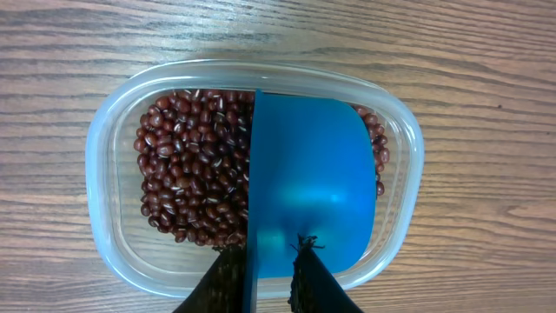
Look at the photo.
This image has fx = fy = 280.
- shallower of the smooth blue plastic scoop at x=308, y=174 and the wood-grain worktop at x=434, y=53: The smooth blue plastic scoop
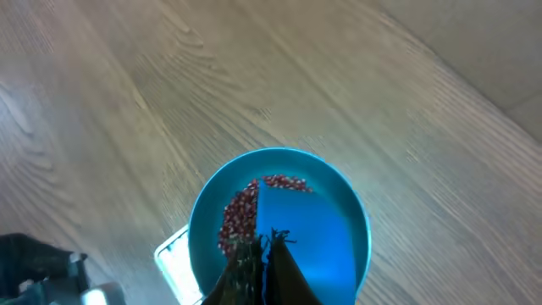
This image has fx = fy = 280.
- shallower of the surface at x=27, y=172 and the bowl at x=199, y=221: The bowl at x=199, y=221
